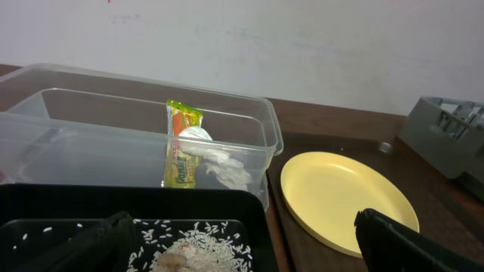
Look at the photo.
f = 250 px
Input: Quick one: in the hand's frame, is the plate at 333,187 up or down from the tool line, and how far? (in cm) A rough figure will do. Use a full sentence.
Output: The TCP, moving up or down in the gripper frame to center on the plate at 333,187, needs to go 16 centimetres down.
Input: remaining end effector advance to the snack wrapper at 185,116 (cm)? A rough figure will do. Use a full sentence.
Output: Along the tool axis, the snack wrapper at 185,116 sits beyond the tool tip by 25 centimetres.
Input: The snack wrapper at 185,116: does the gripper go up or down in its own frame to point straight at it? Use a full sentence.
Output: To aim directly at the snack wrapper at 185,116, the end effector must shift, in its own frame, down.
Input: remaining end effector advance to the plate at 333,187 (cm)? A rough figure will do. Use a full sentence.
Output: Along the tool axis, the plate at 333,187 sits beyond the tool tip by 23 centimetres.
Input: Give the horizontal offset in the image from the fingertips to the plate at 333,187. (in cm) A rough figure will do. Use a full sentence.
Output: Centering the tool tip on the plate at 333,187 calls for a sideways translation of 14 centimetres right.
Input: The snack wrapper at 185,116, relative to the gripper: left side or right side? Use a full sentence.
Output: From the hand's current position, the snack wrapper at 185,116 is to the left.
